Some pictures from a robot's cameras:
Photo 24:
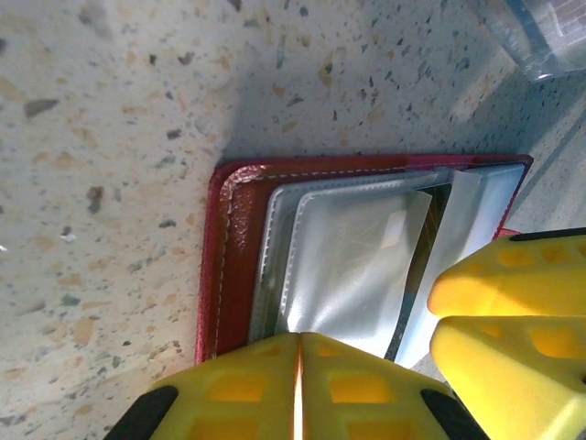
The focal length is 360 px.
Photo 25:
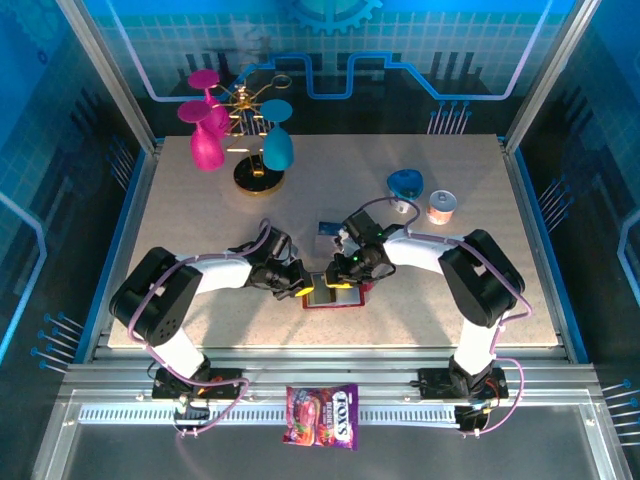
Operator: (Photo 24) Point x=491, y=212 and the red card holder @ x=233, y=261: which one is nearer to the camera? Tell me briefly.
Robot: The red card holder @ x=233, y=261, I think.
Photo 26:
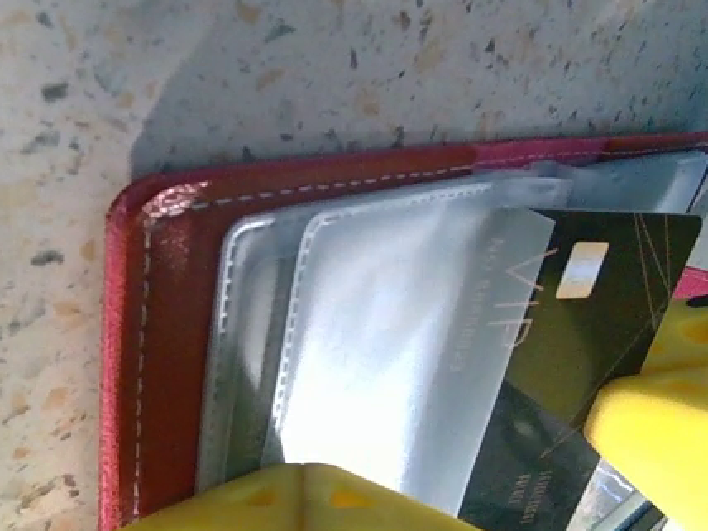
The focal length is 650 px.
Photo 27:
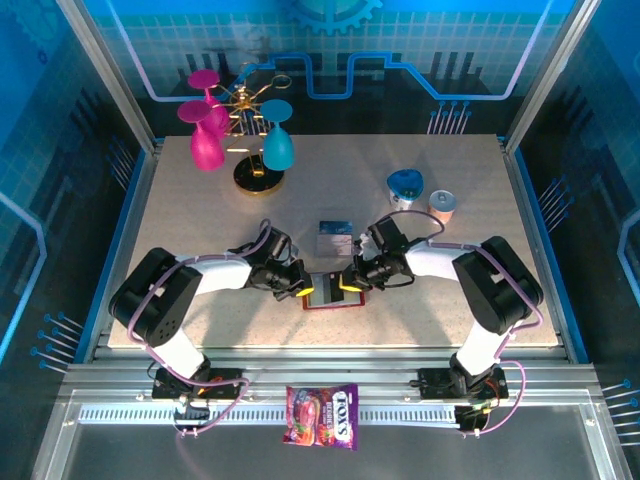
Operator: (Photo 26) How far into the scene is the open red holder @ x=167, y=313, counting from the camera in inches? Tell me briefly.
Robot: 2.6 inches, roughly.
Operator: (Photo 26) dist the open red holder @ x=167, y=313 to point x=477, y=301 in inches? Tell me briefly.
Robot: Somewhere around 2.5 inches.
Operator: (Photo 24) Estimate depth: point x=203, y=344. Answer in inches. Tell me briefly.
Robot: 3.0 inches from the camera.
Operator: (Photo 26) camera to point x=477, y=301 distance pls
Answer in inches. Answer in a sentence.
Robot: It's roughly 4.5 inches from the lens.
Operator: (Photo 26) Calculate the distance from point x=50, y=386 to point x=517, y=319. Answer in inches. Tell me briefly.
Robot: Roughly 3.3 inches.
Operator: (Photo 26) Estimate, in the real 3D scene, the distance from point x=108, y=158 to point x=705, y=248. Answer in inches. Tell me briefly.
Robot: About 9.2 inches.
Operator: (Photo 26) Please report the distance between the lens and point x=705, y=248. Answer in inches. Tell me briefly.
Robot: Close to 9.4 inches.
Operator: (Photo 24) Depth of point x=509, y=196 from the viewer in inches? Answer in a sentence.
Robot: The depth is 6.2 inches.
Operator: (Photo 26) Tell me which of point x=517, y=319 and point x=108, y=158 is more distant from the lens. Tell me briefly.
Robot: Looks like point x=517, y=319.
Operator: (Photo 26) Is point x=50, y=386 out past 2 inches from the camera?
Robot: Yes.
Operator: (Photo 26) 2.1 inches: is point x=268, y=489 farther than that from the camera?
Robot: Yes.
